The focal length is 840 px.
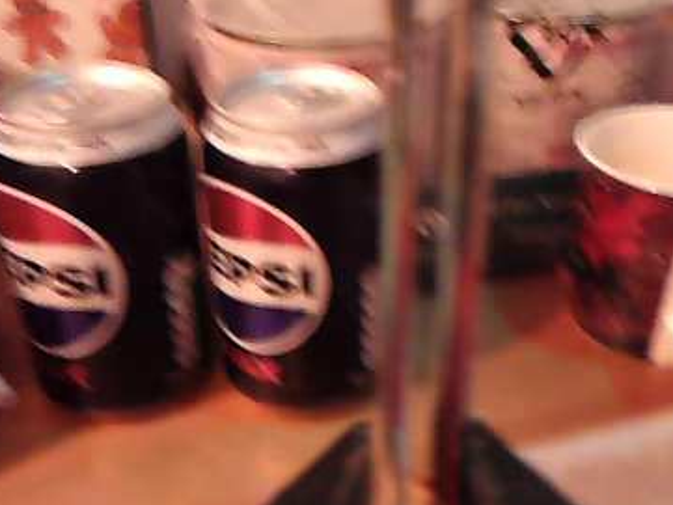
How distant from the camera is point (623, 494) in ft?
0.89

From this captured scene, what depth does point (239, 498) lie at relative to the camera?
0.28 metres

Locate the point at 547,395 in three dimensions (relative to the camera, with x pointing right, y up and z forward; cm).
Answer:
(8.0, -5.5, 31.6)

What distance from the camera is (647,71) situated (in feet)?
1.20

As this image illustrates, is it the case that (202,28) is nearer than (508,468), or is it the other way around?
(508,468)

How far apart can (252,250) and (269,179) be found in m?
0.03

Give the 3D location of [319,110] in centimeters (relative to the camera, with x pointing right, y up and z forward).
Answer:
(-0.5, 4.5, 27.1)

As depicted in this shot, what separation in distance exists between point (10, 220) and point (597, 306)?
0.22m

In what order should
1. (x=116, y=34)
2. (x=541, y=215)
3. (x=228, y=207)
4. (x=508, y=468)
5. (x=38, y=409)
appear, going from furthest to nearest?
(x=116, y=34) > (x=541, y=215) > (x=38, y=409) > (x=228, y=207) > (x=508, y=468)

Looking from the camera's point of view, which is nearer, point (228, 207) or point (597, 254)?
point (228, 207)

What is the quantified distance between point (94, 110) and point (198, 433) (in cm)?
11.9

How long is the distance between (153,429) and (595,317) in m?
0.18

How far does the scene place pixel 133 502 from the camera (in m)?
0.28

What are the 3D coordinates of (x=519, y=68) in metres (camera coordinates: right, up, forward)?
(0.075, 0.076, 0.346)

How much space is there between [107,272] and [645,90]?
0.24m

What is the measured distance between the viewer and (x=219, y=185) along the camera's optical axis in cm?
26.9

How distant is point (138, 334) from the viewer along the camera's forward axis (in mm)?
296

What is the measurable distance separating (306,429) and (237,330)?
0.05 m

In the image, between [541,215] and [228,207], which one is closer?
[228,207]

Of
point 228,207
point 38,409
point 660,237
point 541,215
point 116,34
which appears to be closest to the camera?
point 228,207

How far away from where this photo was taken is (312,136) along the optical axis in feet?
0.86

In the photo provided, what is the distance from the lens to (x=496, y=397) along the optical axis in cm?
31.8

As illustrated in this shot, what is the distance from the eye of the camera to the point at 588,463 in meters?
0.29
